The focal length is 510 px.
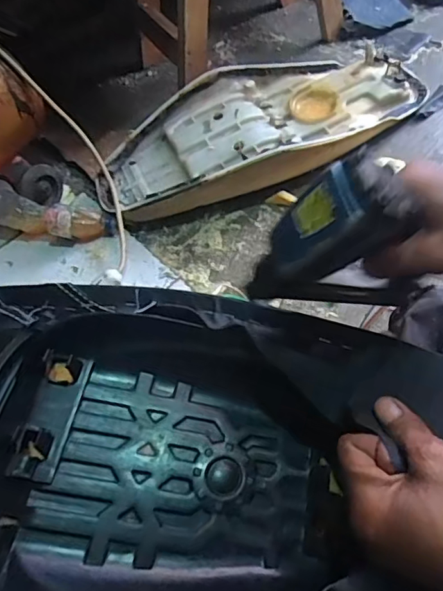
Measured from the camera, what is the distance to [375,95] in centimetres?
94.0

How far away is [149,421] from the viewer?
0.407 meters

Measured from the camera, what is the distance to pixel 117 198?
91.2cm

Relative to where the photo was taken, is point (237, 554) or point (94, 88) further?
point (94, 88)

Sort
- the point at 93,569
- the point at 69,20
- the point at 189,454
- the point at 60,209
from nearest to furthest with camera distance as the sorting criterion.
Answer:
the point at 93,569 < the point at 189,454 < the point at 60,209 < the point at 69,20

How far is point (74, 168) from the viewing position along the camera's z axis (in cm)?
103.9

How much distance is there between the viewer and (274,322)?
0.418 meters

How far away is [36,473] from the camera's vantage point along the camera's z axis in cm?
38.2

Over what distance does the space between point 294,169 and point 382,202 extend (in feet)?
2.140

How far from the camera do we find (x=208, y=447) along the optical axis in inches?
15.81

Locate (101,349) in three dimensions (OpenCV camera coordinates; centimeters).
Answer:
(-9.3, 4.0, 42.4)

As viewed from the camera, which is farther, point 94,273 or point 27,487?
point 94,273

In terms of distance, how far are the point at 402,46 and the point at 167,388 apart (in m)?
1.035

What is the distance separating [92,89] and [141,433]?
0.949m

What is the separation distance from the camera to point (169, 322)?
15.72 inches

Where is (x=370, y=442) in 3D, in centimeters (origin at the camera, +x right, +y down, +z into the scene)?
(9.2, 8.9, 31.9)

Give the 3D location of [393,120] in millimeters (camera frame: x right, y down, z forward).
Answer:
(339, -344, 937)

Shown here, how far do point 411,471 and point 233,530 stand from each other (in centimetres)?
14.6

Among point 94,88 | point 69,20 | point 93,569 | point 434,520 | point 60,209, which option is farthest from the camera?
point 69,20

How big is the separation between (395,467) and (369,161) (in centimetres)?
18.0

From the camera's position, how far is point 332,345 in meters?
0.399

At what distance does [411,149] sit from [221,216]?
1.266ft
